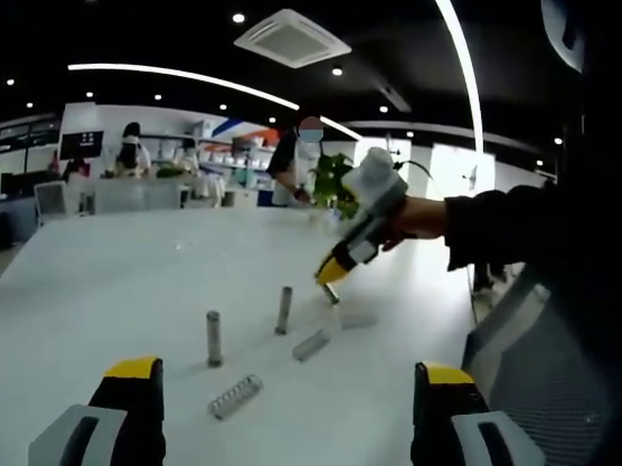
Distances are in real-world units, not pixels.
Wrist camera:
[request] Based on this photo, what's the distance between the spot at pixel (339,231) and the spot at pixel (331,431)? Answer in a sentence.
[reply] The spot at pixel (339,231) and the spot at pixel (331,431) are 86.0cm apart.
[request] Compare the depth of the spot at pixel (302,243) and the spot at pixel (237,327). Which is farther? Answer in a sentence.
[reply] In terms of distance to the camera, between the spot at pixel (302,243) and the spot at pixel (237,327) the larger belongs to the spot at pixel (302,243).
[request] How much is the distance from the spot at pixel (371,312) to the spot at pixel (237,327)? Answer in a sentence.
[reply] In the real scene, the spot at pixel (371,312) and the spot at pixel (237,327) are separated by 20.3cm, point to point.
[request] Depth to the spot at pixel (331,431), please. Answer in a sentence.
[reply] The range from the camera to the spot at pixel (331,431) is 13.4cm.
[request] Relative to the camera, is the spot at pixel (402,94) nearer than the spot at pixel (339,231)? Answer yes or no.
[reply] No
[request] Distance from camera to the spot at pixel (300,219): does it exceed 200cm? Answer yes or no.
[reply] No
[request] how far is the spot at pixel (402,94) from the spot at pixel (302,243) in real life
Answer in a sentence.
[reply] The actual distance between the spot at pixel (302,243) and the spot at pixel (402,94) is close to 382.9cm.
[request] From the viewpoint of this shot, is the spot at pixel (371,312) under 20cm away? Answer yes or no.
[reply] No
